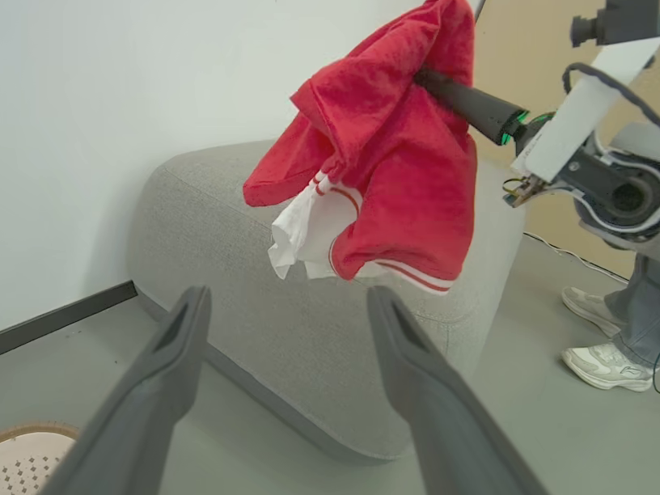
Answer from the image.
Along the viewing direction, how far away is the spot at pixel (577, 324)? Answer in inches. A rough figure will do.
It's 52 inches away.
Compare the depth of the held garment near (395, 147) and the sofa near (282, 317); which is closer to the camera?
Looks like the held garment.
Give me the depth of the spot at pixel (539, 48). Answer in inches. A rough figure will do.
Looks like 58 inches.
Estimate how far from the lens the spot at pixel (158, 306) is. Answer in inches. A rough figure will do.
The depth is 26 inches.
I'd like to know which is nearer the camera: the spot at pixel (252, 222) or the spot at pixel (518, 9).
That would be the spot at pixel (252, 222).
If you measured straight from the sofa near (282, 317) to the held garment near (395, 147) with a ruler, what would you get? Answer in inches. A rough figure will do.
Estimated: 12 inches.
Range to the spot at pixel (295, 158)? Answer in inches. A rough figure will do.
Estimated at 12 inches.
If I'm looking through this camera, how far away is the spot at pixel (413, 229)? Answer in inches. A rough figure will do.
Its depth is about 11 inches.
